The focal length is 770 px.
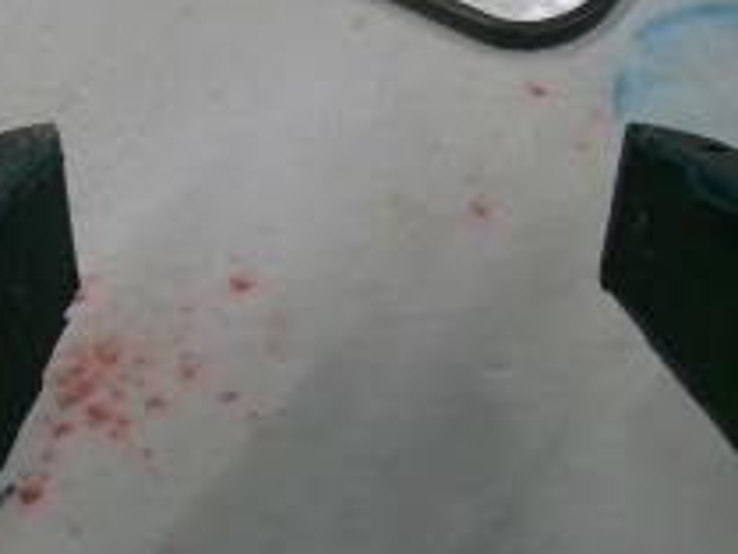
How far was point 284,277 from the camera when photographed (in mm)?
140

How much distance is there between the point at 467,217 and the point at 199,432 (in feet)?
0.20

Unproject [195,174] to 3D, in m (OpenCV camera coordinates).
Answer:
(-0.035, -0.021, 0.152)

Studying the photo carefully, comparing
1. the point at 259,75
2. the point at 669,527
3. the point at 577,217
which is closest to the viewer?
the point at 669,527

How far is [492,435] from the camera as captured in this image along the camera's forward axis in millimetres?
125

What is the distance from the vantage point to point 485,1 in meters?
0.16

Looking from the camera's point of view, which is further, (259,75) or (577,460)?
(259,75)

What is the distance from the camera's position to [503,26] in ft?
0.51

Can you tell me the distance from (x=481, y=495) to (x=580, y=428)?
0.73 inches

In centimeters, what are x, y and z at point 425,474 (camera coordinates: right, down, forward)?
(0.8, 3.1, 12.3)

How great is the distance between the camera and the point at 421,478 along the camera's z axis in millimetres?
123

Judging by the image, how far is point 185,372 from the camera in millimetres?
134

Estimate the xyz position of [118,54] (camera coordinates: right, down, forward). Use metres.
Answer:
(-0.057, -0.051, 0.168)

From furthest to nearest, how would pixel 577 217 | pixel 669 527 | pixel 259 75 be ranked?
pixel 259 75 → pixel 577 217 → pixel 669 527

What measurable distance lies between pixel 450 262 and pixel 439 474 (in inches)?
1.44

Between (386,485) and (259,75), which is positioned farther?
(259,75)

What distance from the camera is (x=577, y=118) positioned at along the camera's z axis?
14.8 cm

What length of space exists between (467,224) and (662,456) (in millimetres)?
49

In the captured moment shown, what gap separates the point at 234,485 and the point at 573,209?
0.247 feet

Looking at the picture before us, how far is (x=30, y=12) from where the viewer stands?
177mm

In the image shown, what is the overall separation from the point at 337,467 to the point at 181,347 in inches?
1.38

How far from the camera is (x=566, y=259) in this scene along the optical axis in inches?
5.35

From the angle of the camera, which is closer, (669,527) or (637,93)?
(669,527)
